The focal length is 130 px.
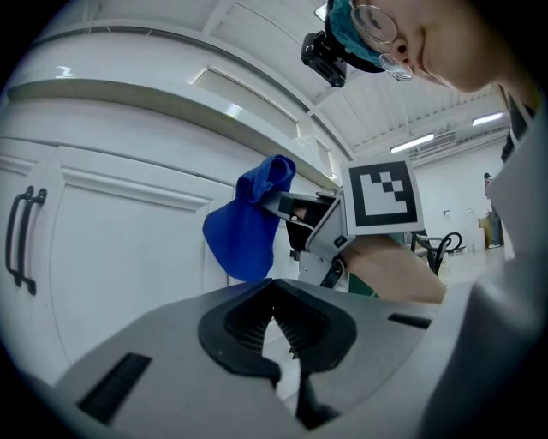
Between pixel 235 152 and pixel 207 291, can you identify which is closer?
pixel 207 291

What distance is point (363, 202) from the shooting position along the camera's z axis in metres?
0.091

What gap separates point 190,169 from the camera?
161mm

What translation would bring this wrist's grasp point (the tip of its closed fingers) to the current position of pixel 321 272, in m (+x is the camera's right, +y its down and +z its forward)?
(0.046, 0.006, 0.023)

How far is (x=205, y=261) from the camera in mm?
155

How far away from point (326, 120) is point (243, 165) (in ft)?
8.858

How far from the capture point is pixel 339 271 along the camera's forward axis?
0.126 m

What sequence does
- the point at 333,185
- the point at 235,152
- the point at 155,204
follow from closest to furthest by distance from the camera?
the point at 155,204 → the point at 235,152 → the point at 333,185

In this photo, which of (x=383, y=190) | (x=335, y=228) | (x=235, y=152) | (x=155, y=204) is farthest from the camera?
(x=235, y=152)

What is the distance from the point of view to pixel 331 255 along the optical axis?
0.115 metres

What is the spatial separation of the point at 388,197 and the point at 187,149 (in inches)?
9.77

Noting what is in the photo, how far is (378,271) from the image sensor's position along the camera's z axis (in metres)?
0.109

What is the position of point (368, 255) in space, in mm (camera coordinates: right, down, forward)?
(96, 38, 111)

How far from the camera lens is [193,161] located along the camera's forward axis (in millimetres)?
166

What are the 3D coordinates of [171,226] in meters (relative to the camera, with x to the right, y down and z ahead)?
(-0.128, 0.010, 0.139)

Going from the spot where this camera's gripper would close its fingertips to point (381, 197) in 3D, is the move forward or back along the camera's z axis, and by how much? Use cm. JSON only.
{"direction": "back", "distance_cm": 2.6}

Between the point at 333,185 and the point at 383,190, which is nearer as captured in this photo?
the point at 383,190

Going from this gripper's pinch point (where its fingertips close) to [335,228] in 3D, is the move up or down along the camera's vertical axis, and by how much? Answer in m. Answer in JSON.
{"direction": "up", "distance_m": 0.045}

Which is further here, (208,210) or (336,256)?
(208,210)

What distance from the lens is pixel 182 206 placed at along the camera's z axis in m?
0.150

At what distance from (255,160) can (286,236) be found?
0.545ft

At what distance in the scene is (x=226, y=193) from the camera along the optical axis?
0.630 feet

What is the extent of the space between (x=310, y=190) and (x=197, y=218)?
29.8 cm

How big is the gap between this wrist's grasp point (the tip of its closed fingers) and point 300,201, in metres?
0.084

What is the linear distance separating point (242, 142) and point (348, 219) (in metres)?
0.230

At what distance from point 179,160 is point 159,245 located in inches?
4.64

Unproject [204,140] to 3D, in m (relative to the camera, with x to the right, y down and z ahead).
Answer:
(-0.114, -0.130, 0.180)
